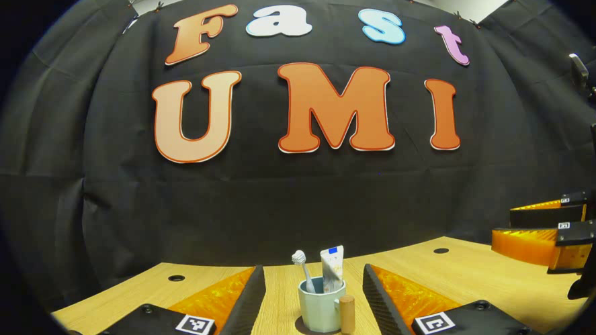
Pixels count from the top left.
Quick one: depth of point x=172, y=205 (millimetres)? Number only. 517
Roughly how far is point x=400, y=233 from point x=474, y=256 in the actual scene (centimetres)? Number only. 26
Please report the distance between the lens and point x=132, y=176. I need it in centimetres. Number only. 50
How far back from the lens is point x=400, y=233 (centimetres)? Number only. 60
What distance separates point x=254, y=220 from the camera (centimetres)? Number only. 54
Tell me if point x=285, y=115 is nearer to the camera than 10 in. no
